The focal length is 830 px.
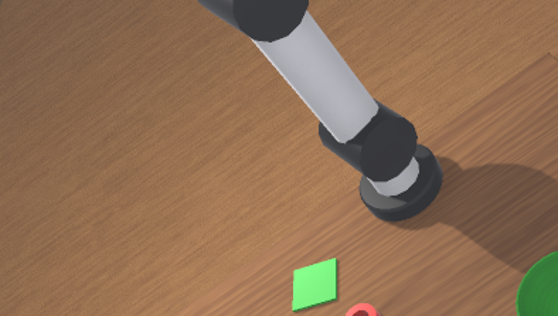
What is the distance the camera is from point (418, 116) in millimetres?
2609

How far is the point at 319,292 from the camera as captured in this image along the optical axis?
1330mm

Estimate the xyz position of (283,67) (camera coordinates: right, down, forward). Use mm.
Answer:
(8, -121, 1140)

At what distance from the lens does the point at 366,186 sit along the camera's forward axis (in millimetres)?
1377

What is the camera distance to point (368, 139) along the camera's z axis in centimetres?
121.6

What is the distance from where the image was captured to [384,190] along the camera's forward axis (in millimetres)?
1327

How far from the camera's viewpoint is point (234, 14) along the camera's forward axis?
1029mm

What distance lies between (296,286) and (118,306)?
1571mm

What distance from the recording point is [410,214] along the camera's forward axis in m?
1.32

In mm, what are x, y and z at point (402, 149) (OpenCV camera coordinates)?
(187, -14, 1258)

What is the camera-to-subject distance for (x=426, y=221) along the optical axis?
4.291 ft
